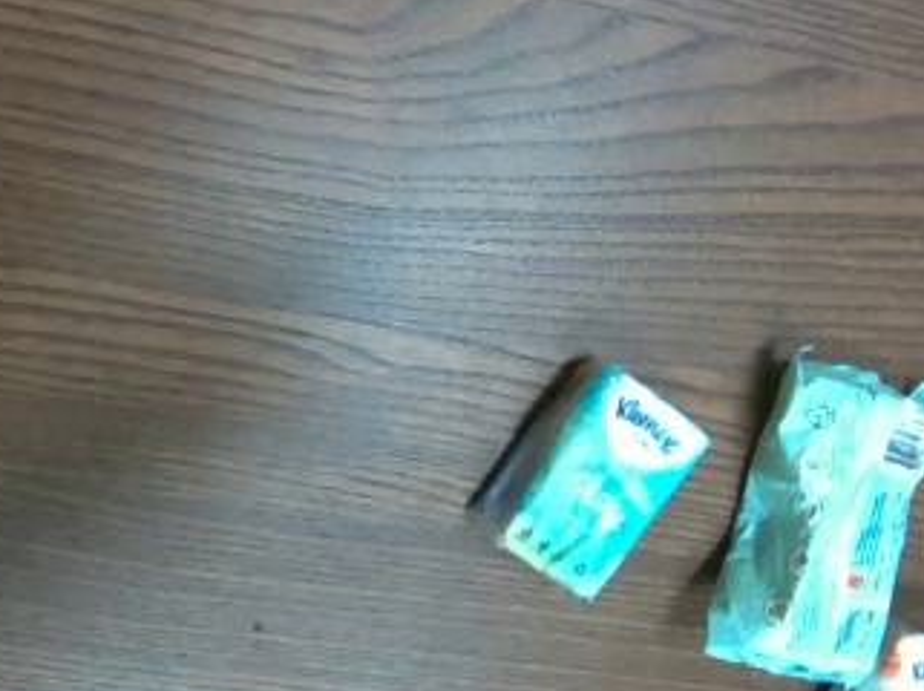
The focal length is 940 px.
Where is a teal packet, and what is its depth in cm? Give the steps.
Position in the image: (853, 439)
Edge pixels: (781, 671), (874, 375)
Apparent size = √((874 - 781)² + (671 - 375)²) = 310 px
True size ≈ 11.5 cm
Depth = focal length · true size / apparent size = 940 · 11.5 / 310 = 34.9 cm
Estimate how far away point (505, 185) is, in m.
0.331
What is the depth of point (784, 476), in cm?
34.6
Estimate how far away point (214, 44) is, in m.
0.307
